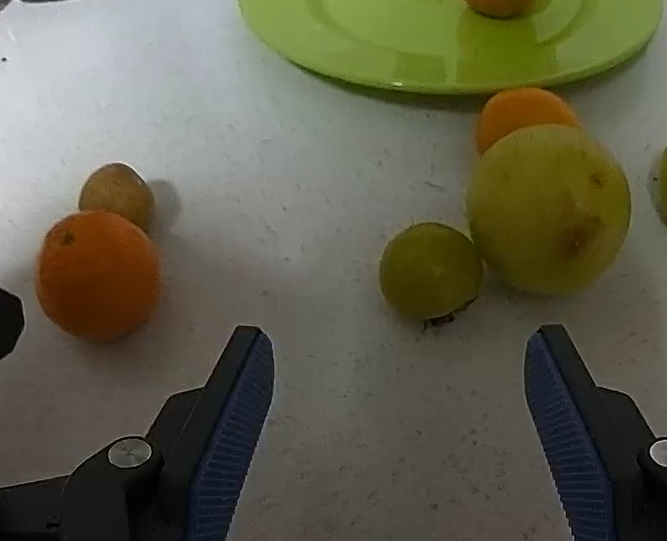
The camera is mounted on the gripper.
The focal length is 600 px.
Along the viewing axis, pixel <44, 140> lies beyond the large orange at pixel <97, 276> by 91 mm.
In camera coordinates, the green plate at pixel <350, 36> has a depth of 262 mm.
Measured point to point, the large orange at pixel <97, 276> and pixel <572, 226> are 134 mm apart.
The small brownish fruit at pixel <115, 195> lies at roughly 197 mm from the camera.
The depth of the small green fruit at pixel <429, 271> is 164 mm.
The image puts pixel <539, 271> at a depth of 154 mm.
